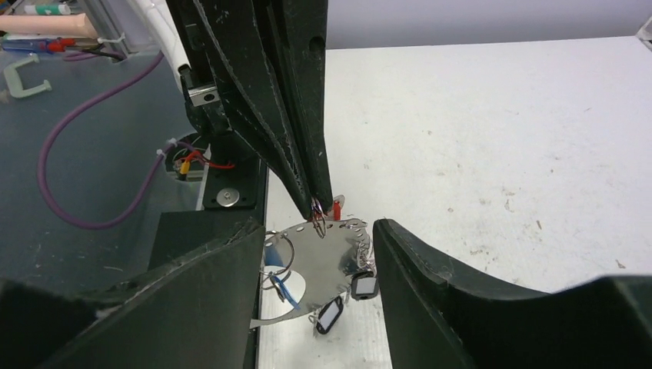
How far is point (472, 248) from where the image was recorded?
402 millimetres

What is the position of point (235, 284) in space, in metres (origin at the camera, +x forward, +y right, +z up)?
(0.103, -0.027, -0.031)

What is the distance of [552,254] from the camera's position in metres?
0.397

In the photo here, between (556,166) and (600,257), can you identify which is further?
(556,166)

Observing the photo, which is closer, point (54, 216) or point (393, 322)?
point (393, 322)

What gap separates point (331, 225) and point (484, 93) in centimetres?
50.6

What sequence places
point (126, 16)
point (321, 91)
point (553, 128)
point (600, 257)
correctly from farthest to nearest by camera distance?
point (126, 16), point (553, 128), point (600, 257), point (321, 91)

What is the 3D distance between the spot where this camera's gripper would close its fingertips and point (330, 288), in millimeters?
59

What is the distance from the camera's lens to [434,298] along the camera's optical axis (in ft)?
0.236

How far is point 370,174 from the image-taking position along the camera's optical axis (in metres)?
0.467

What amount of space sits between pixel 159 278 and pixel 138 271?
14.38 inches

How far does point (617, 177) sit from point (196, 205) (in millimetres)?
580

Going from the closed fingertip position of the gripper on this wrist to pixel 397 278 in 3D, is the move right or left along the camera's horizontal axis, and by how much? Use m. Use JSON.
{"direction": "right", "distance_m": 0.026}

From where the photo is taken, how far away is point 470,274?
8.2 centimetres

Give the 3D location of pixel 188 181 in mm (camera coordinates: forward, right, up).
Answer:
(464, -188, 3)

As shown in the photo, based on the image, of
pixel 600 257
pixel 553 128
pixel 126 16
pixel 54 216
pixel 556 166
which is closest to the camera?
pixel 600 257

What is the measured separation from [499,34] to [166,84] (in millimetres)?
653

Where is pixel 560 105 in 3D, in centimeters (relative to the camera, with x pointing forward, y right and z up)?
(54.3, 38.9, 12.8)

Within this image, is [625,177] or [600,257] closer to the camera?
[600,257]

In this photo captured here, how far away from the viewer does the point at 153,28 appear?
37.5 cm

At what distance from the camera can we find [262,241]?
151mm

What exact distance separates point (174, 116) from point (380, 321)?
438mm

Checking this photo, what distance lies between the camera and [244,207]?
1.425 ft

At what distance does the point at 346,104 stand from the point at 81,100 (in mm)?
452

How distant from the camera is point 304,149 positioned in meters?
0.158

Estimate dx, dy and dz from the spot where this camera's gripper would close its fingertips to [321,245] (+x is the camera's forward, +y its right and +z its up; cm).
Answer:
(2.5, 0.2, -1.4)

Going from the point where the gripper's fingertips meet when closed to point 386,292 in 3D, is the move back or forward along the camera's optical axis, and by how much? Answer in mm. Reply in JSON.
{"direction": "back", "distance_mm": 25}
